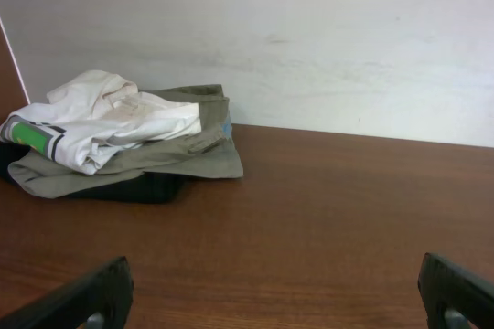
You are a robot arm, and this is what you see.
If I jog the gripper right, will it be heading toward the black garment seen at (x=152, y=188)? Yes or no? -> No
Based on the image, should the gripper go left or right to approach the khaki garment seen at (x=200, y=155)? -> left
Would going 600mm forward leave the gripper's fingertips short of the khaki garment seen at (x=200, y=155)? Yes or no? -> No
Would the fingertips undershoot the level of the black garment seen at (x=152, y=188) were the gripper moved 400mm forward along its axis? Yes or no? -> No
